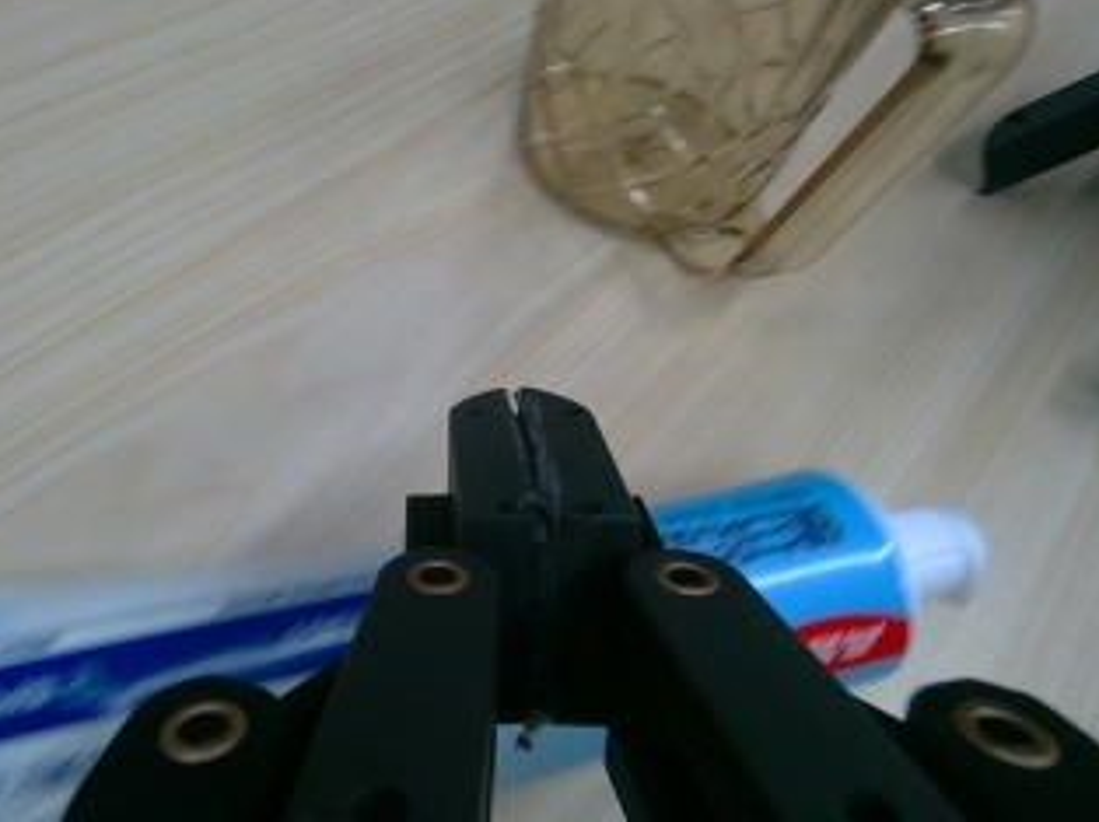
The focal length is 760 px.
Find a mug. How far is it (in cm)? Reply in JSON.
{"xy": [680, 78], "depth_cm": 16.4}
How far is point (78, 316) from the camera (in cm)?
16.7
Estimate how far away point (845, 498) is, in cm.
14.0
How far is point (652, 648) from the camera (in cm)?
6.5
